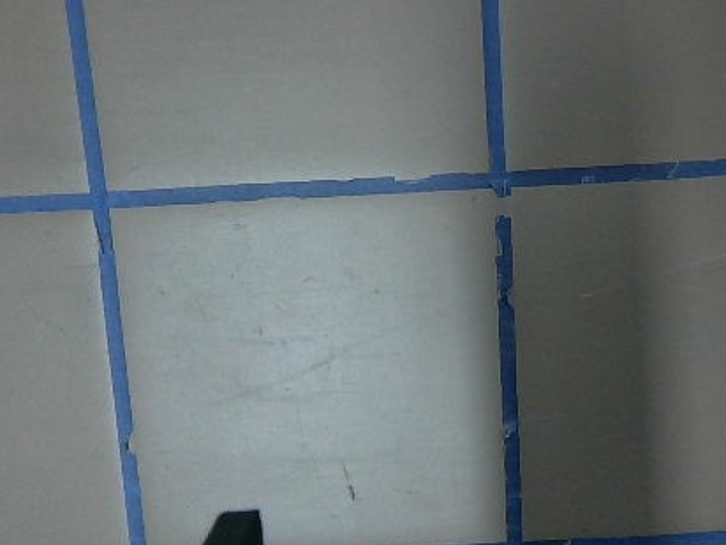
Prompt: camera to the spot at pixel (624, 288) distance pls
(Unit: inches) Reply in plain English.
Response: Seen from the camera, the spot at pixel (624, 288) lies at a depth of 19.3 in.

Prompt: Compute the depth of the spot at pixel (444, 214) in camera coordinates. (Unit: inches) Reply in plain English.
Response: The distance from the camera to the spot at pixel (444, 214) comes out to 19.3 in.

Prompt: Compute the norm of the vector from the spot at pixel (436, 224) to the spot at pixel (448, 373). (Unit: inches) Reply in plain English.
Response: Straight-line distance, the spot at pixel (436, 224) to the spot at pixel (448, 373): 3.7 in.

Prompt: Compute the depth of the spot at pixel (122, 491) in camera coordinates. (Unit: inches) Reply in plain English.
Response: The distance between the lens and the spot at pixel (122, 491) is 21.4 in.

